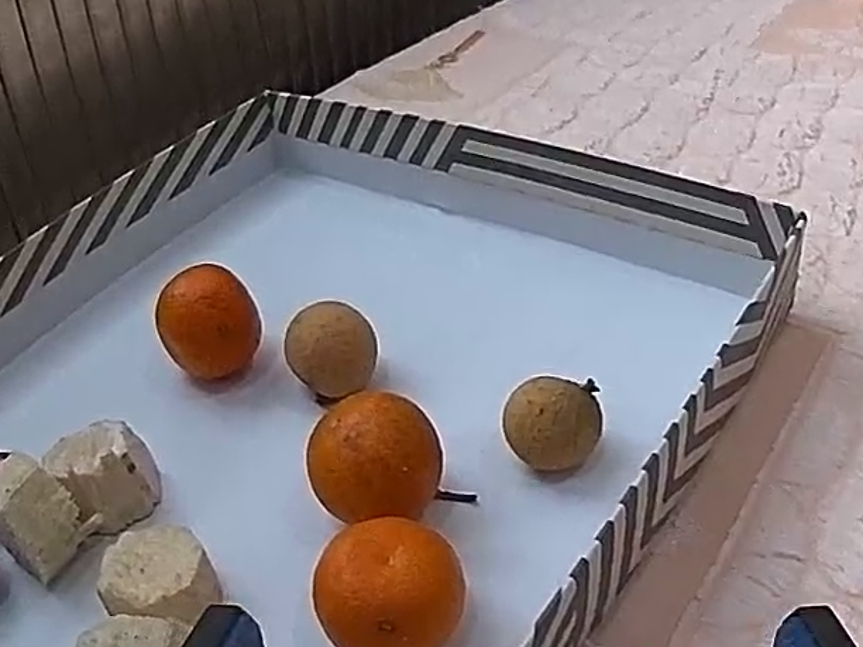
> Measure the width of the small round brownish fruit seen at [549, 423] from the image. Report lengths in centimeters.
2.4
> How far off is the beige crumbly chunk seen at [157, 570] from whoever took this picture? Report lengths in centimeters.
18.4
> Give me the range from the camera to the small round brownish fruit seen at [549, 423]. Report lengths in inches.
8.2
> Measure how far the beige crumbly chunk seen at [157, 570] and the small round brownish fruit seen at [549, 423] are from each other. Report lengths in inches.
3.9
